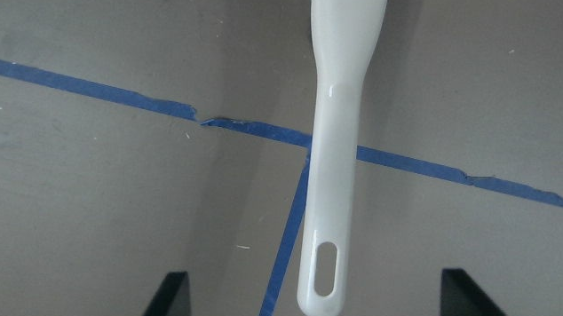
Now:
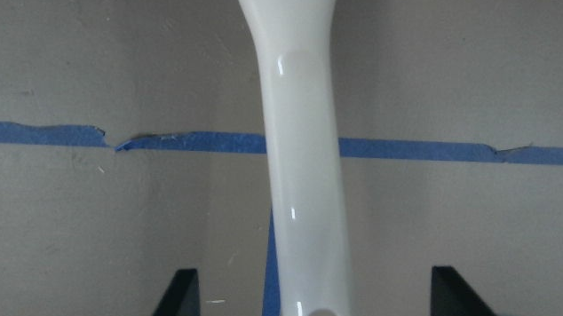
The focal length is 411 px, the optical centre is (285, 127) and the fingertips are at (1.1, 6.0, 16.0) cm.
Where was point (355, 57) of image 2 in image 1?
[377, 90]
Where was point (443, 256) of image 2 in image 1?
[416, 247]
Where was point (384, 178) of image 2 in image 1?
[382, 180]
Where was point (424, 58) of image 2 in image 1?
[426, 100]
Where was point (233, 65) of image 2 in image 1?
[293, 81]
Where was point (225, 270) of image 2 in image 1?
[255, 225]
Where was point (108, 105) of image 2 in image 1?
[203, 92]
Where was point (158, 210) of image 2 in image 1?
[219, 172]
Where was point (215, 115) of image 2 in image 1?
[272, 113]
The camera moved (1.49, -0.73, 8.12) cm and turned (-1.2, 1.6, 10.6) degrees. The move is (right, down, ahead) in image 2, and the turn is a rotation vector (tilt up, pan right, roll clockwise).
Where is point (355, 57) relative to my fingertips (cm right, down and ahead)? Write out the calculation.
Match in image 1: (377, 90)
Lens distortion: small
Corrected for the turn = (377, 90) rotated by (1.2, -1.6, -10.6) degrees = (356, 66)
Shift in y = 66 - 57 = 9 px, too small to triangulate
Depth by eye ≈ 18.9 cm
Right of the camera = (x - centre x) · depth / focal length = (355 - 285) · 18.9 / 411 = 3.2 cm
Down from the camera = (y - centre y) · depth / focal length = (57 - 127) · 18.9 / 411 = -3.2 cm
From the fingertips = (right, down, depth) - fingertips = (3.2, -3.2, 18.9) - (1.1, 6.0, 16.0) = (2.1, -9.2, 2.9) cm
If I closed now, would that point be between the fingertips? no
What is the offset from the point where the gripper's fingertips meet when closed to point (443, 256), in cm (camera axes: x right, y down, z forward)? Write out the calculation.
Match in image 1: (416, 247)
Lens distortion: small
Corrected for the turn = (416, 247) rotated by (1.2, -1.6, -10.6) degrees = (422, 212)
Shift in y = 212 - 256 = -44 px
Pixels from centre = 212 - 127 = 85 px
Depth = (focal length · move down - pixels from centre · move ahead) / shift = (411 · (-0.73) - 85 · 8.12) / (-44) = (-300.03 - 690.2) / (-44) = -990.23 / (-44) = 22.5 cm
Right of the camera = (x - centre x) · depth / focal length = (443 - 285) · 22.5 / 411 = 8.6 cm
Down from the camera = (y - centre y) · depth / focal length = (256 - 127) · 22.5 / 411 = 7.1 cm
From the fingertips = (right, down, depth) - fingertips = (8.6, 7.1, 22.5) - (1.1, 6.0, 16.0) = (7.5, 1.1, 6.5) cm
If I closed now, would that point be between the fingertips? no
